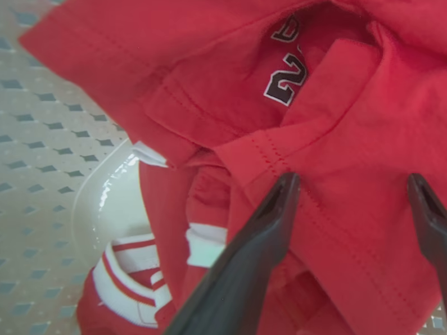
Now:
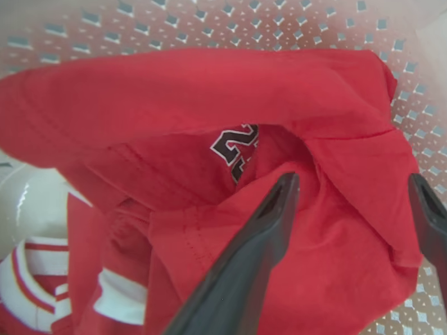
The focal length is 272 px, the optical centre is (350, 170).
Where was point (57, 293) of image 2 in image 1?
[153, 283]
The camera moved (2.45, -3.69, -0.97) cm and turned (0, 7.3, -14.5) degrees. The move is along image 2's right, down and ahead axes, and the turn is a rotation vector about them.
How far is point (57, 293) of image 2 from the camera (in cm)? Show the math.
Same point in image 1: (153, 283)
Lens distortion: too large to triangulate
Depth ≈ 13.7 cm
